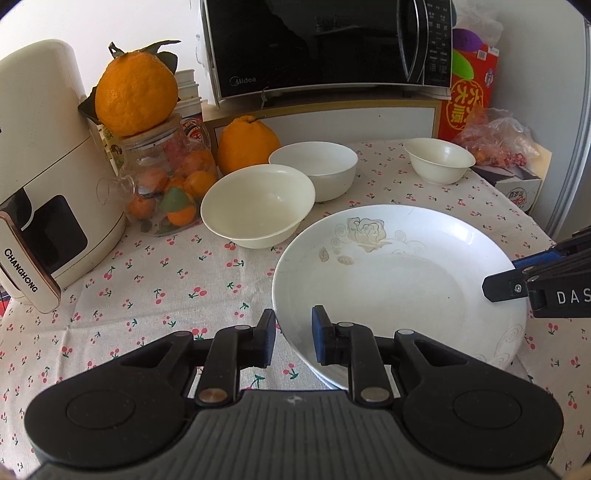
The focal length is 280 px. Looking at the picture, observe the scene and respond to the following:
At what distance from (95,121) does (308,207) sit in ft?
0.899

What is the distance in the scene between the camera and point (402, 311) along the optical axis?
183mm

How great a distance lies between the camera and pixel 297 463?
40 millimetres

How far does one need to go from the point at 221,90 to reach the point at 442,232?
36.1 centimetres

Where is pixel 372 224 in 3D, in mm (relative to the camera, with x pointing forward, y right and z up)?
(217, 65, 22)

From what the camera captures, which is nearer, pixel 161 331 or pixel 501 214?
pixel 161 331

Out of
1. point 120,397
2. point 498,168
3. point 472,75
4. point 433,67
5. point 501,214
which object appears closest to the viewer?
point 120,397

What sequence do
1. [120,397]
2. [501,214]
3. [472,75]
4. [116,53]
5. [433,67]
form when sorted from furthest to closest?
[472,75] > [433,67] > [501,214] > [116,53] > [120,397]

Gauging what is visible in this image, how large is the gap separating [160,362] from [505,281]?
7.12 inches

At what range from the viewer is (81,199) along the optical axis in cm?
23.4

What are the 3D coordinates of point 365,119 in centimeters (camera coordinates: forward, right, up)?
(48.2, 14.2, 25.7)

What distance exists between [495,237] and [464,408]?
29.6 centimetres

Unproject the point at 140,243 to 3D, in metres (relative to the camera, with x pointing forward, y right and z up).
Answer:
(0.305, -0.191, 0.009)

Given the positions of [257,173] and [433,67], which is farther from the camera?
[433,67]

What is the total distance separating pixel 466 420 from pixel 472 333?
132 mm

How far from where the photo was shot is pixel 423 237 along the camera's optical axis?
0.207 m

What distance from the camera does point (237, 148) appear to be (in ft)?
1.109

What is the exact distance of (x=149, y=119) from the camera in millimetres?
233

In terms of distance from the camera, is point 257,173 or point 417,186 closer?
point 257,173

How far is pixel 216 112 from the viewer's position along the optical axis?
0.446 m

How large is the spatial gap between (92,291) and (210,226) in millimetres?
164

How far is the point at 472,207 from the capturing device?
314mm

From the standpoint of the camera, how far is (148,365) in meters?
0.074
